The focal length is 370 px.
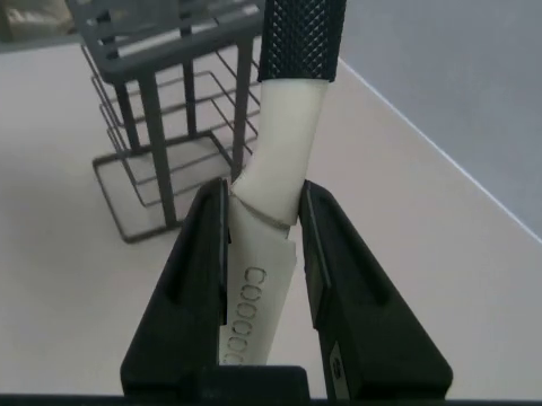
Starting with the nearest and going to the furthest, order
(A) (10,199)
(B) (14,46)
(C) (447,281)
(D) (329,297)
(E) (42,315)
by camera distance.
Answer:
(D) (329,297) < (E) (42,315) < (A) (10,199) < (C) (447,281) < (B) (14,46)

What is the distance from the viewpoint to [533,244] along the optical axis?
47.9 centimetres

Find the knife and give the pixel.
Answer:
(283, 134)

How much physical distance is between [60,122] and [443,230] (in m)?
0.527

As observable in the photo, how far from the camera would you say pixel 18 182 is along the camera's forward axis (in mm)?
401

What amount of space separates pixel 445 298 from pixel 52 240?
436 millimetres

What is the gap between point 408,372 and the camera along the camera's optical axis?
0.068 meters

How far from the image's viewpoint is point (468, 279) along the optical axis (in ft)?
1.534

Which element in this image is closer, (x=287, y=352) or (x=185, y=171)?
(x=287, y=352)

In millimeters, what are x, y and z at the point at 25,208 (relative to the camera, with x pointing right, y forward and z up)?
(-270, 383, -6)

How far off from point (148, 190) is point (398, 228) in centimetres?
31.8

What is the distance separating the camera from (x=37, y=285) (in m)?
0.335

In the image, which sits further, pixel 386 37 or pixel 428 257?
pixel 386 37

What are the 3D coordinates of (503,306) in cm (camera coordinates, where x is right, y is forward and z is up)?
(26.4, 45.4, -11.9)

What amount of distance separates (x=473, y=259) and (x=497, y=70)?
228mm

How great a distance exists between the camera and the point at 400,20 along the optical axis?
54.0 centimetres

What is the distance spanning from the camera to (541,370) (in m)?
0.413

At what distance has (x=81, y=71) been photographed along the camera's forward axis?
552mm
